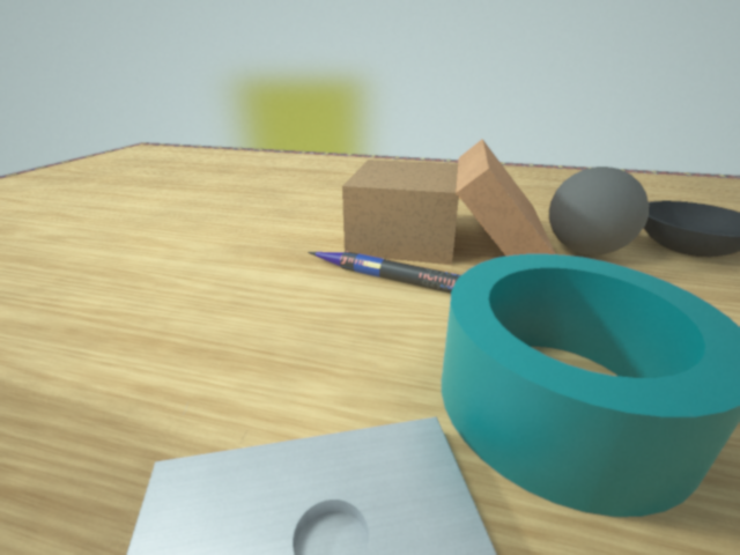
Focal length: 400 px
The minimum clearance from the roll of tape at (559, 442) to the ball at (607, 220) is 10 centimetres.
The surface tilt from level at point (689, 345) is 90°.
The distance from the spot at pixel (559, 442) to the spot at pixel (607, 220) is 20 centimetres.
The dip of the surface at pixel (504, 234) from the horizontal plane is 90°.
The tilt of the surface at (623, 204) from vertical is 28°.
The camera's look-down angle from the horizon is 29°.
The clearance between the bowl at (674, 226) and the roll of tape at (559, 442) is 15 centimetres.
